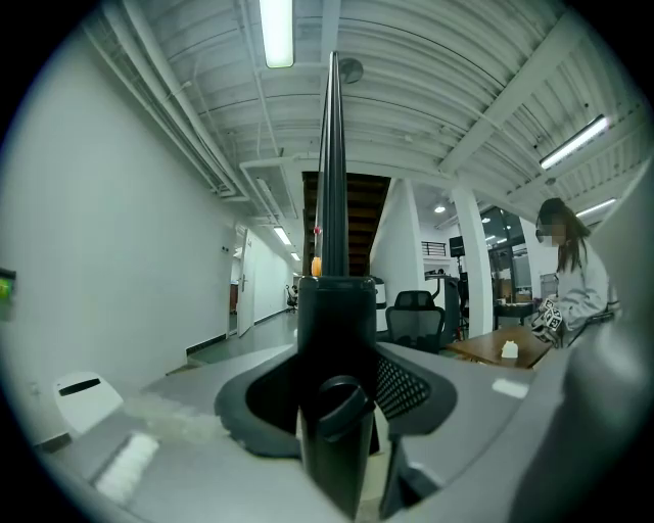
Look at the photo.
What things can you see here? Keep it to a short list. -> Dark column, office chair, wooden table, person, ceiling lights, pipes, white pillar, doorway
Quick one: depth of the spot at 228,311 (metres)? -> Approximately 2.44 m.
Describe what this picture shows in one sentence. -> A fisheye view of a white-walled indoor space with exposed ceiling pipes, a tall dark column in the middle, a black mesh-backed chair, and a person with long dark hair near a wooden table on the right.
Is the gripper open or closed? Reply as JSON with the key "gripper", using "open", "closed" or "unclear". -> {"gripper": "unclear"}
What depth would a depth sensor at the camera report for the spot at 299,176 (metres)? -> Approximately 1.91 m.
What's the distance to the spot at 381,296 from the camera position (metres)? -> Approximately 2.25 m.
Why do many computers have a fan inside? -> The fan moves air over hot parts to keep them from overheating.
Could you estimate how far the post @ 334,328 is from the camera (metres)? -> Approximately 0.09 m.
